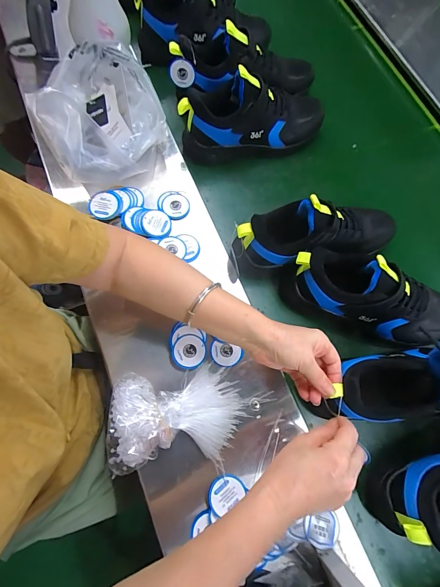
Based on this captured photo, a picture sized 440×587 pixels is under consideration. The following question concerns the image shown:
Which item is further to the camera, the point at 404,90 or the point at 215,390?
the point at 404,90

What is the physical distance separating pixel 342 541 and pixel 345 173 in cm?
61.9

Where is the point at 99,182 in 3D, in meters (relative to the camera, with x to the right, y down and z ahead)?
(-0.201, -0.185, 0.500)

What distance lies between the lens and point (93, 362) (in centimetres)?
46.7

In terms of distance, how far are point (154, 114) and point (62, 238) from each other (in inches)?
13.04

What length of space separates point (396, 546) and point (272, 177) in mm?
635

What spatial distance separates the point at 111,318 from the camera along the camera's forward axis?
0.529 metres

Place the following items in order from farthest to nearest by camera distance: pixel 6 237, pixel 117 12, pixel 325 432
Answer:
pixel 117 12
pixel 325 432
pixel 6 237

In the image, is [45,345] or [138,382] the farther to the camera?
[138,382]

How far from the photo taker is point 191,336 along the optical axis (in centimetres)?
44.2

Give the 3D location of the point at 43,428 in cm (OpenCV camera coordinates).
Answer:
(-18.5, 14.2, 31.4)

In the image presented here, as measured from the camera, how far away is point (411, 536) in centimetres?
34.2

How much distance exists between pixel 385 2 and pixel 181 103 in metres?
0.637

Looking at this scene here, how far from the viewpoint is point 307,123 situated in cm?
58.9

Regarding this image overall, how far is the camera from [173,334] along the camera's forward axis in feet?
1.456

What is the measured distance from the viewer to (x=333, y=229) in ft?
1.488

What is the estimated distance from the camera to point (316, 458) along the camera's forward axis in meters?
0.300

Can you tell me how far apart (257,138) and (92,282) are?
15.83 inches

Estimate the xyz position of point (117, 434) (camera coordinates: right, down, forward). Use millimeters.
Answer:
(-128, 176, 375)

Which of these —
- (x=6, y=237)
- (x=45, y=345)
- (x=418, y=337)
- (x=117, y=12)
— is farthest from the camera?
(x=117, y=12)

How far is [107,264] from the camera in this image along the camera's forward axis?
350 mm

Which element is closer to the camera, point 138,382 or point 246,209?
point 138,382

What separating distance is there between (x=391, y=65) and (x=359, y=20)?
5.28 inches
